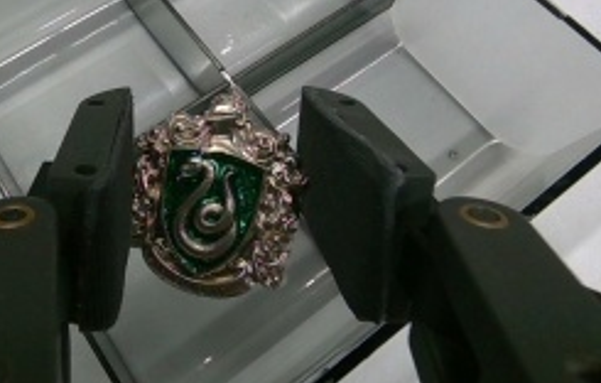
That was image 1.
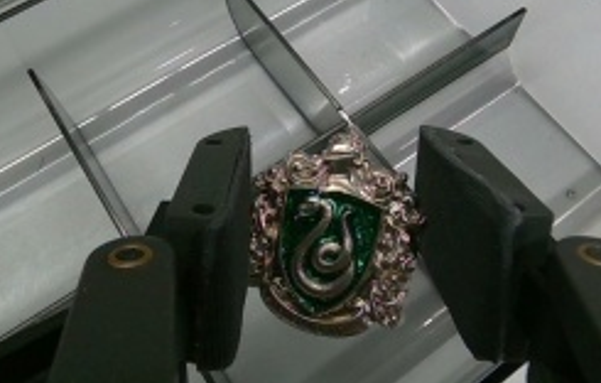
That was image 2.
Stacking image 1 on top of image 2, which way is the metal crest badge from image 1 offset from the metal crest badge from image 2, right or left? Left
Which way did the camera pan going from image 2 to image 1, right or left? Right
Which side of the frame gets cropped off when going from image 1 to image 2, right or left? Right
